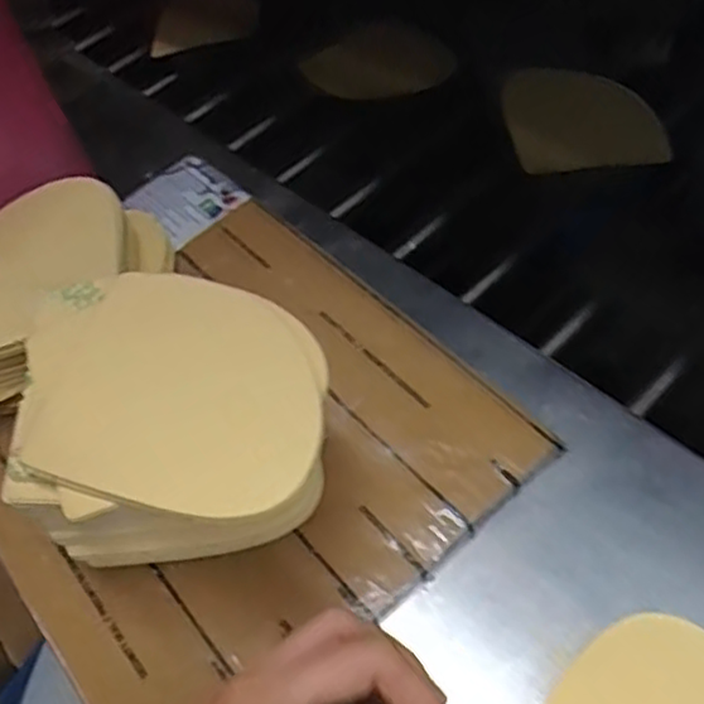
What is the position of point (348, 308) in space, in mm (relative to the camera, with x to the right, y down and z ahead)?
(-2, -25, 433)

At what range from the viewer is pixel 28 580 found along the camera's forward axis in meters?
0.372

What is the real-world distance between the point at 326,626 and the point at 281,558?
0.272 ft

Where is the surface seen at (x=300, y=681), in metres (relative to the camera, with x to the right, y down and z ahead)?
(-0.017, 0.109, 0.248)

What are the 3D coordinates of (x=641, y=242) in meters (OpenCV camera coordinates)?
(0.188, -0.071, 0.487)

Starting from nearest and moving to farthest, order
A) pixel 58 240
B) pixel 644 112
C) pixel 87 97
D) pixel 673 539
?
pixel 673 539, pixel 58 240, pixel 644 112, pixel 87 97

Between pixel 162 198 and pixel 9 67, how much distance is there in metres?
0.121

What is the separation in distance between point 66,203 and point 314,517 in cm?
23.5

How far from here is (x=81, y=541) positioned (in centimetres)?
32.4

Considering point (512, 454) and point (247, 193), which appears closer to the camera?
point (512, 454)

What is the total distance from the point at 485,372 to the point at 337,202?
0.214 meters

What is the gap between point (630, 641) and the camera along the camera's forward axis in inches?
11.02

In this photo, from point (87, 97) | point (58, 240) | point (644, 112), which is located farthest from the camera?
point (87, 97)

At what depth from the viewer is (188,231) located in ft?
1.603

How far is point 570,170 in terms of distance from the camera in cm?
51.0

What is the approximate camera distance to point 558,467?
0.364 meters

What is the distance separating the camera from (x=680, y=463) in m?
0.358

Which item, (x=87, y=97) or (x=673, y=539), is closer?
(x=673, y=539)

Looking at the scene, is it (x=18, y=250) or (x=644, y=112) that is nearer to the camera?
(x=18, y=250)

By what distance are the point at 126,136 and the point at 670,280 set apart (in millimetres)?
418

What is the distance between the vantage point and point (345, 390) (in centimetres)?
39.7

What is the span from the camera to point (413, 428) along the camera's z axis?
37.9 cm
